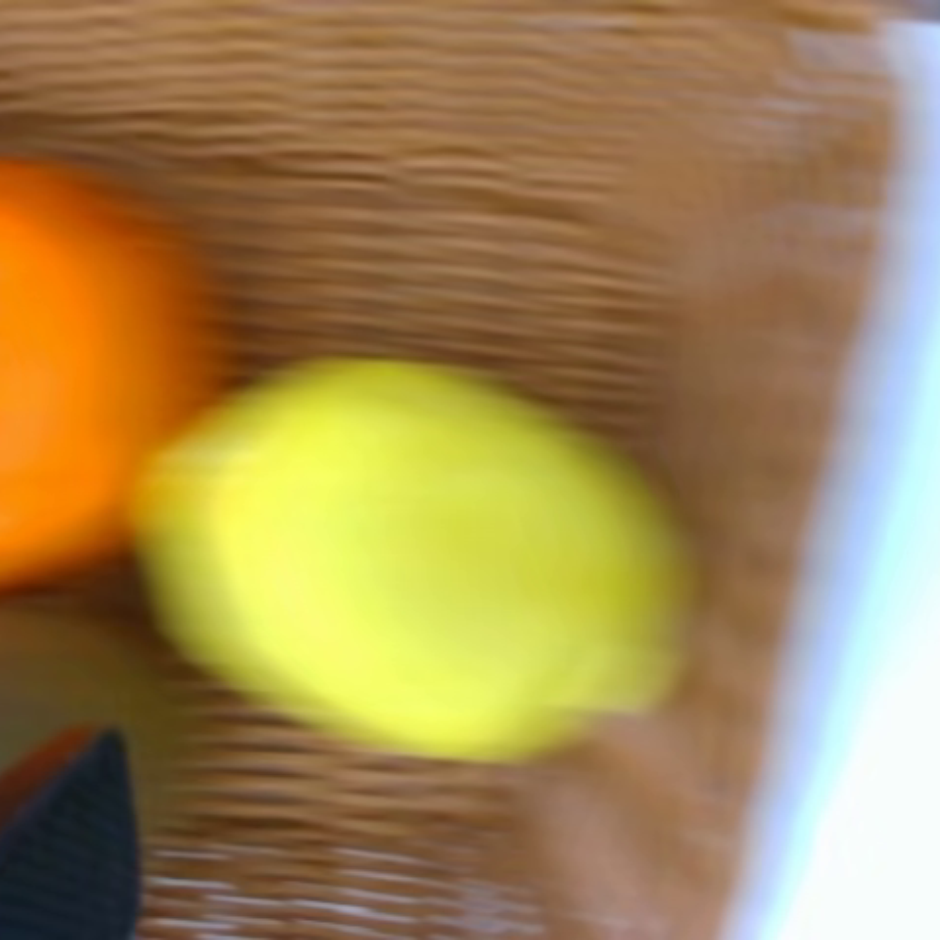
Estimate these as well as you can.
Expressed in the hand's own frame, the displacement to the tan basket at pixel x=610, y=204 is one inch to the right, one inch up and six inches forward.
